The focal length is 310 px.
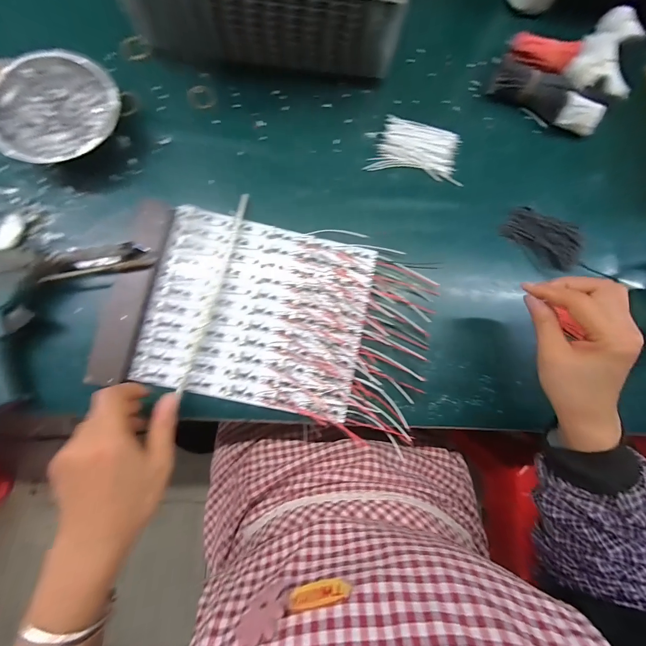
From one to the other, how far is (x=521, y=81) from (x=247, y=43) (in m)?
0.346

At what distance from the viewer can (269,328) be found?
1.112 feet

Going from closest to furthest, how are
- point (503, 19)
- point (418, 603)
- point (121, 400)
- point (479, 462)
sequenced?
point (418, 603) < point (121, 400) < point (503, 19) < point (479, 462)

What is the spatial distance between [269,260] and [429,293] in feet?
0.623

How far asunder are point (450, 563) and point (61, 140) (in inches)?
21.36

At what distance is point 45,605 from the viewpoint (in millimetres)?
231

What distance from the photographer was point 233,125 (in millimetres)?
373

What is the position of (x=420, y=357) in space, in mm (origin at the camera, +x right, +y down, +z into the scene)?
(110, 39, 348)

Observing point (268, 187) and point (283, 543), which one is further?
point (268, 187)

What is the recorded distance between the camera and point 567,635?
0.589 feet

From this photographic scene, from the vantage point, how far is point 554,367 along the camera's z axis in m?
0.270

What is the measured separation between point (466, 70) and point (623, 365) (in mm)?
419

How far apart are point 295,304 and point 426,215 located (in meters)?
0.204

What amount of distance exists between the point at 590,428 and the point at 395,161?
344mm

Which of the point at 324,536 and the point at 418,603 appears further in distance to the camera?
the point at 324,536

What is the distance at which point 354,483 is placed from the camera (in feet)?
1.168

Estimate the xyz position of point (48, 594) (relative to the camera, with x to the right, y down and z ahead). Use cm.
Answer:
(-20.8, 20.6, 23.3)

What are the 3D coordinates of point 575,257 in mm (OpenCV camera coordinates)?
(314, -82, 383)

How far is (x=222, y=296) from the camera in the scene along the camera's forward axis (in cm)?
33.5

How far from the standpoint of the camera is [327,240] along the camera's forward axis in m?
0.357

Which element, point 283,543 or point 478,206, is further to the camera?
point 478,206

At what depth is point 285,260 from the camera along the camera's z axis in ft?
1.147

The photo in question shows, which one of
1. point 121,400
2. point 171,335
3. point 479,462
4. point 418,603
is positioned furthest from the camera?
point 479,462
